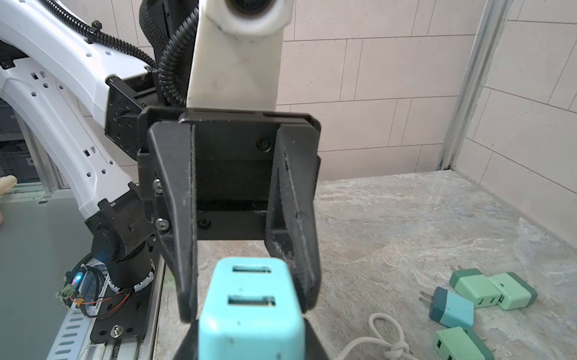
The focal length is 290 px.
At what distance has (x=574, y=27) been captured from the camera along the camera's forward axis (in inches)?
23.09

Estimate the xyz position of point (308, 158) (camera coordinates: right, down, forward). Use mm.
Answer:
(8, -9, 139)

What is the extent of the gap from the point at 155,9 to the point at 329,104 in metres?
0.579

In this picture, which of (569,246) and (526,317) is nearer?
(526,317)

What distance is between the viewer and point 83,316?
373mm

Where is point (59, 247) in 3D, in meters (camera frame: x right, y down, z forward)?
(-0.417, 0.114, 0.473)

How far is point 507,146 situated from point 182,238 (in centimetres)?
80.8

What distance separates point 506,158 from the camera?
722 mm

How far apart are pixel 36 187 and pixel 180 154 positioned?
74.6 cm

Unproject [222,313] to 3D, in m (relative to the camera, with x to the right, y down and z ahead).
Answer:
(-0.017, 0.031, 0.072)

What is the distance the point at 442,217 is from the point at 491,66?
35.8 cm

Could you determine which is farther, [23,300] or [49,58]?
[23,300]

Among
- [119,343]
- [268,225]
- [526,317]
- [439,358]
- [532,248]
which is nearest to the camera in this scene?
[268,225]

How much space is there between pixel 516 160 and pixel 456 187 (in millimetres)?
123

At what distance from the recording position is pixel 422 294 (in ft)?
1.590

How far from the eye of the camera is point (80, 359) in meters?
0.330

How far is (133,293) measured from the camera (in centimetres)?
40.3

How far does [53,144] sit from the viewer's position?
0.313 m

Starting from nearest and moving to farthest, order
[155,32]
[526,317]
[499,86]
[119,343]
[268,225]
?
[268,225] < [155,32] < [119,343] < [526,317] < [499,86]

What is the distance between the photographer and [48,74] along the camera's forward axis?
0.308 metres

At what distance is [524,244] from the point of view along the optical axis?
608mm

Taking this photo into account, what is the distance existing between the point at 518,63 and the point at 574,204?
281mm

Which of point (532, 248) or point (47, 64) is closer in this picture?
point (47, 64)
